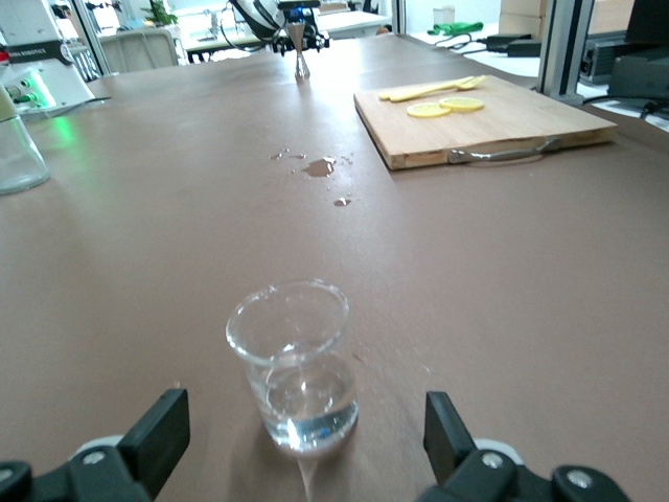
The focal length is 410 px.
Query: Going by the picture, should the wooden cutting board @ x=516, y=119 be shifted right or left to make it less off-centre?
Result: left
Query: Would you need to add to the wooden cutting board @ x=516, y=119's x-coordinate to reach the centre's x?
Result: no
